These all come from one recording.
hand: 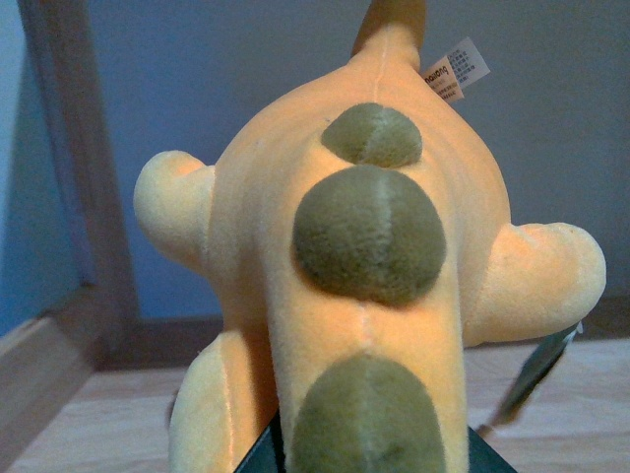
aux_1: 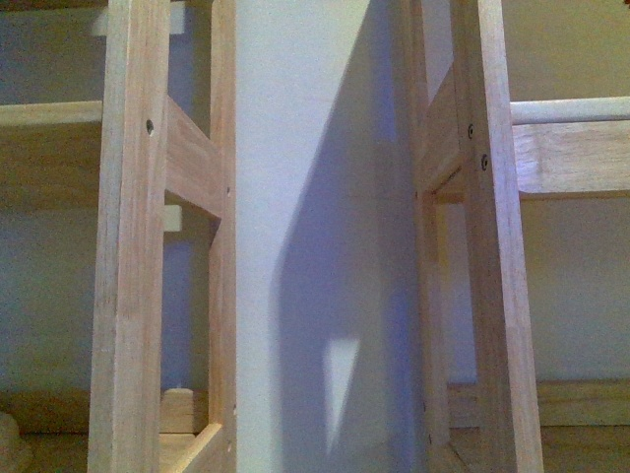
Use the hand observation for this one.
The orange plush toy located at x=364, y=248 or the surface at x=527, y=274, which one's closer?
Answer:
orange plush toy located at x=364, y=248
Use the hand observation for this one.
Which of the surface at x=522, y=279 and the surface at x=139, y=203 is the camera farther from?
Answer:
surface at x=139, y=203
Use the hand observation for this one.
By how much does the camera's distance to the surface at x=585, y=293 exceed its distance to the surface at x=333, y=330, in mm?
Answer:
67
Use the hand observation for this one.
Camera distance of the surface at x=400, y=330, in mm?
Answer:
60
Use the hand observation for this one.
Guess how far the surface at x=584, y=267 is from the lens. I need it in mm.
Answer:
129
